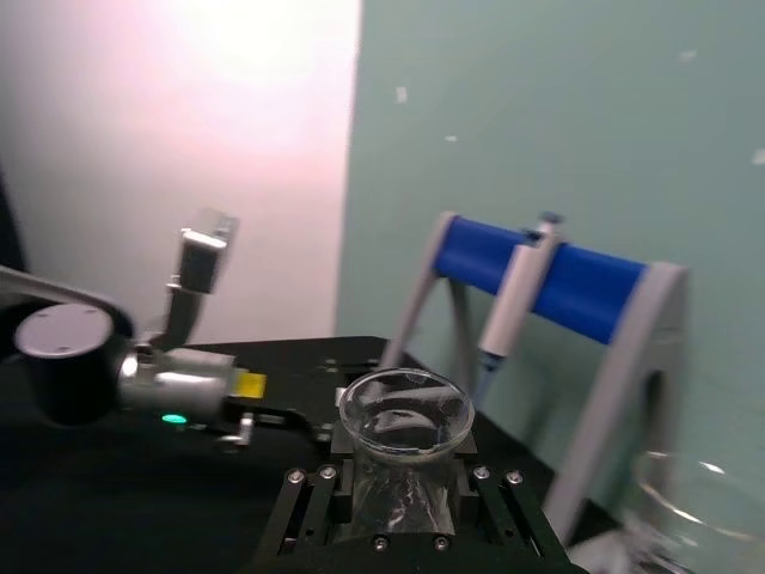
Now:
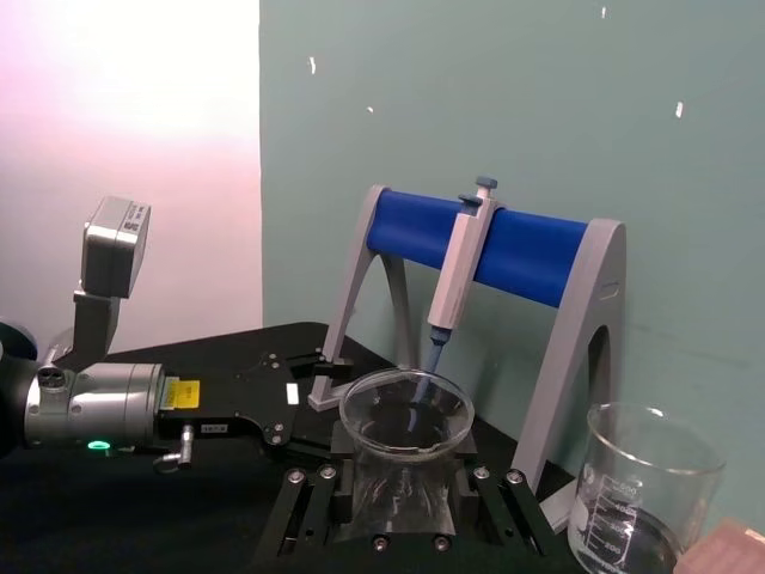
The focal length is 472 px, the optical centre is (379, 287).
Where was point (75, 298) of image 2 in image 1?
[171, 290]
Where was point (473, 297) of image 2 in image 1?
[532, 329]
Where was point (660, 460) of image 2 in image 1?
[711, 519]
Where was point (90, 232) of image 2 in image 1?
[186, 236]
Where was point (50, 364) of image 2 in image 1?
[145, 343]
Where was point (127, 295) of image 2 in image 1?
[211, 292]
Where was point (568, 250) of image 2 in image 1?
[623, 289]
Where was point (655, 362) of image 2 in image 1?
[718, 417]
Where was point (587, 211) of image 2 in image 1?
[656, 253]
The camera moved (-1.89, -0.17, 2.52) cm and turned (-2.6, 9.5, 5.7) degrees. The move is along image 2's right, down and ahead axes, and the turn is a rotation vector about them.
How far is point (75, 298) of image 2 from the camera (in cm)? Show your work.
Match in image 1: (171, 290)
Lens distortion: small
Corrected for the turn = (171, 290) rotated by (2.6, -9.5, -5.7) degrees = (70, 295)
Parallax in x = 70 − 75 = -5 px, too small to triangulate
Estimated depth ≈ 24.5 cm
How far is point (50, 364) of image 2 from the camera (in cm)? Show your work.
Match in image 1: (145, 343)
Lens distortion: small
Corrected for the turn = (145, 343) rotated by (2.6, -9.5, -5.7) degrees = (46, 355)
Parallax in y = 355 − 364 = -9 px, too small to triangulate
Estimated depth ≈ 27.6 cm
